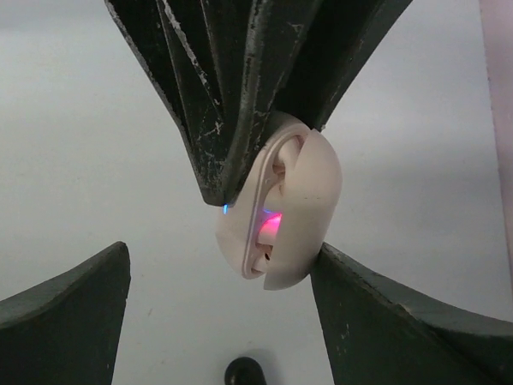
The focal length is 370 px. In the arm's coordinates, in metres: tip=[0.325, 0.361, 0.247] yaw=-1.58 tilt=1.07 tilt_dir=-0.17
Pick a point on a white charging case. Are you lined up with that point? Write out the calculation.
White charging case: pixel (274, 223)
Going straight down, the gripper lands at: (219, 249)
Gap right in the image ≈ 0.009 m
Gap up in the image ≈ 0.007 m
Image right, in the arm's axes = (cos(yaw), sin(yaw)) = (cos(-1.58), sin(-1.58)) = (-0.009, -1.000)
Image up, in the arm's axes = (-sin(yaw), cos(yaw)) = (1.000, -0.009)
Move = gap right × image right + gap up × image up = 0.009 × (-0.009, -1.000) + 0.007 × (1.000, -0.009) = (0.007, -0.009) m
New position = tip + move = (0.325, 0.361) + (0.007, -0.009) = (0.332, 0.352) m
Distance to move = √(0.007² + (-0.009)²) = 0.011 m
Lined up (within 0.02 m)? 0.011 < 0.02, so yes
